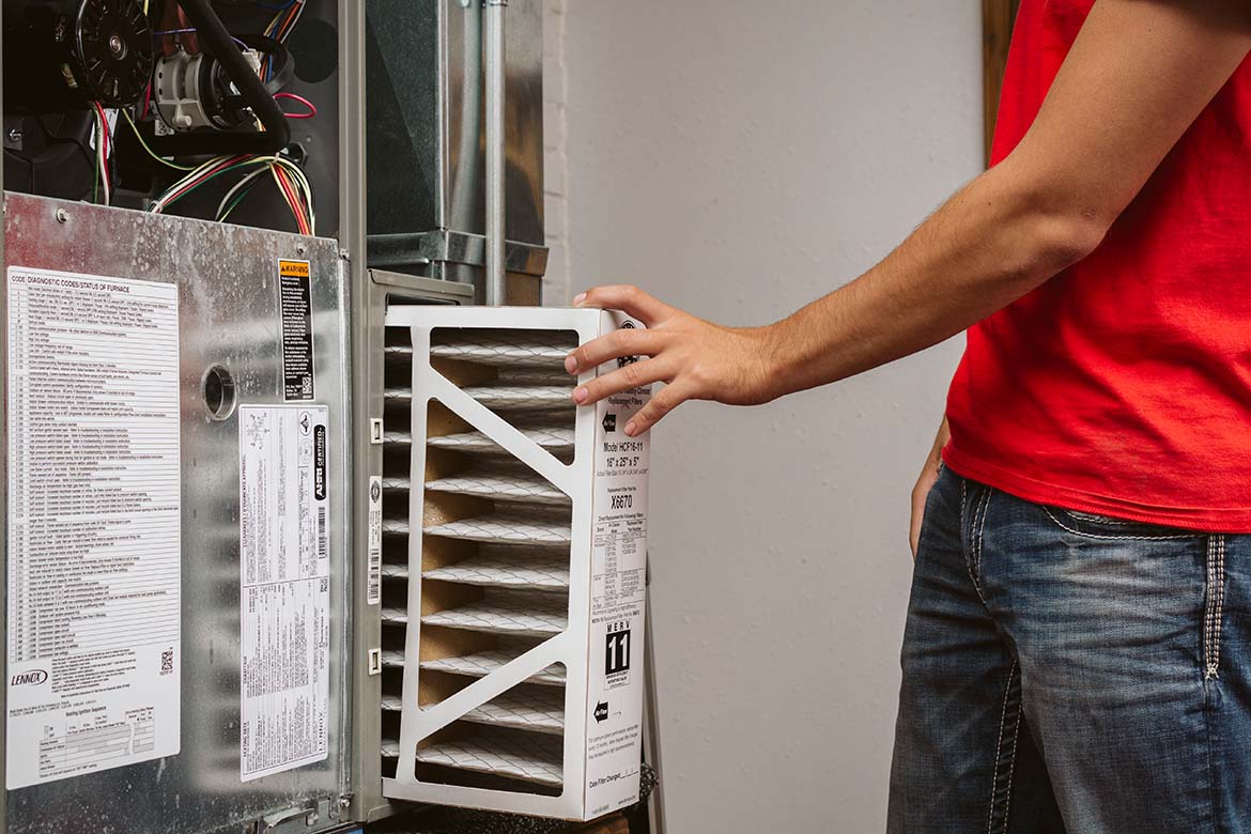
1. How far is the white filter frame seen at (578, 561) from me, looking through this camera?
(A) 1.39 m
(B) 0.65 m
A
2. how far the air filter seen at (509, 566) from the white filter frame seen at (578, 561)
(A) 0.05 m
(B) 0.10 m
(C) 0.03 m
(D) 0.02 m
B
3. What's the z-distance of pixel (11, 689) from the camera?
(A) 1.18 m
(B) 0.25 m
(C) 0.54 m
(D) 2.55 m
A
4. Pixel (1141, 97) from pixel (11, 689), distance?
(A) 0.82 m
(B) 3.93 m
(C) 1.80 m
(D) 0.38 m
A
5. For this image, determine the depth of the air filter seen at (509, 566).
(A) 1.46 m
(B) 0.47 m
(C) 0.83 m
(D) 2.59 m
A
